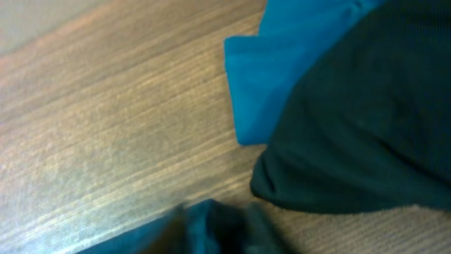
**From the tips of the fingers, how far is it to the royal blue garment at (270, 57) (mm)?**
Distance is 100 mm.

